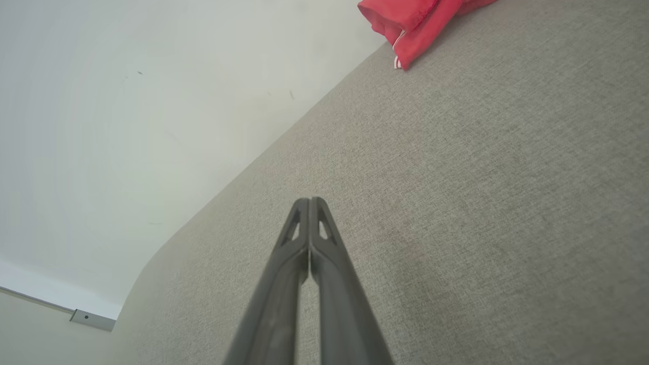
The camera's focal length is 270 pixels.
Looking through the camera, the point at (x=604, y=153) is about 12.4 cm away.
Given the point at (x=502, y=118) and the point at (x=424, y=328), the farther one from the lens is the point at (x=502, y=118).
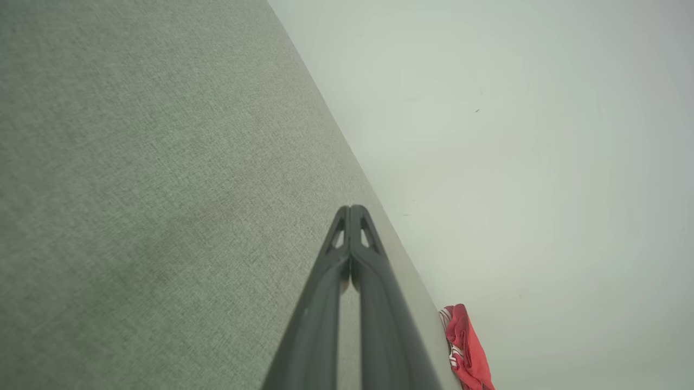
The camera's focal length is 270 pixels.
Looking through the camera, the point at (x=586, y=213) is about 65.9 cm away.
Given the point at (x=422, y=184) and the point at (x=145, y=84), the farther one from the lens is the point at (x=422, y=184).
